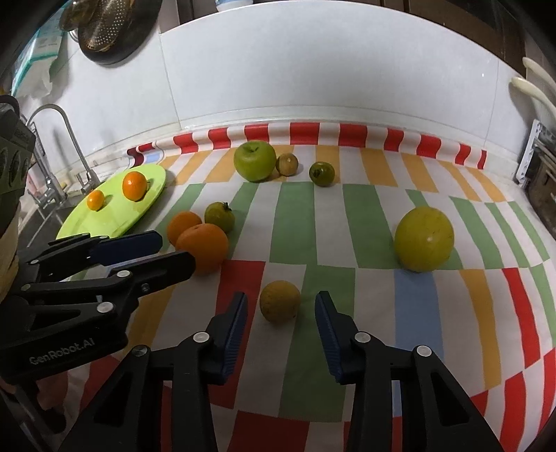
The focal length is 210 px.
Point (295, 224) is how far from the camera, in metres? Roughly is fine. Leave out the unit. 0.19
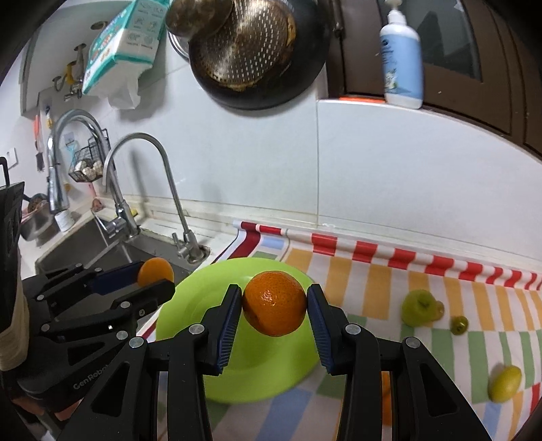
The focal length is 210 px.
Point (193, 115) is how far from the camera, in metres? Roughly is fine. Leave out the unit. 0.33
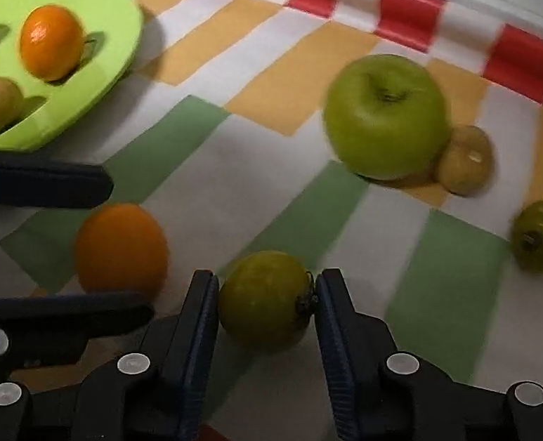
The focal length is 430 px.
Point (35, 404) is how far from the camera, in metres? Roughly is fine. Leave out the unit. 0.07
